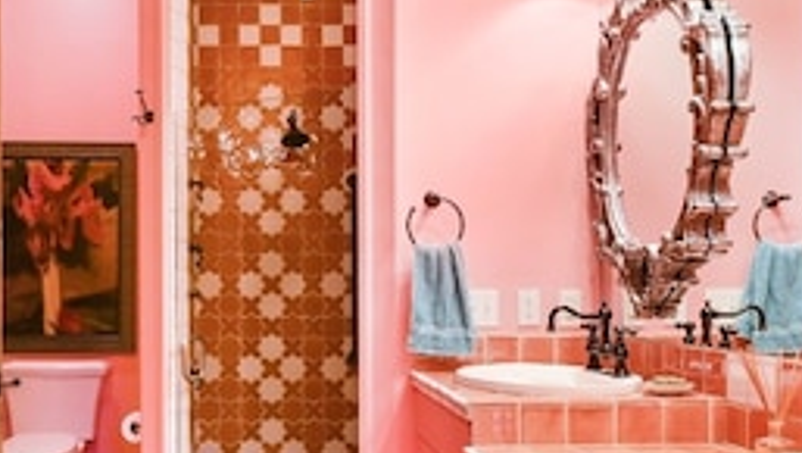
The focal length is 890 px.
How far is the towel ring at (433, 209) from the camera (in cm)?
281.8
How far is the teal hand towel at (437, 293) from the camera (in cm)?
271.1
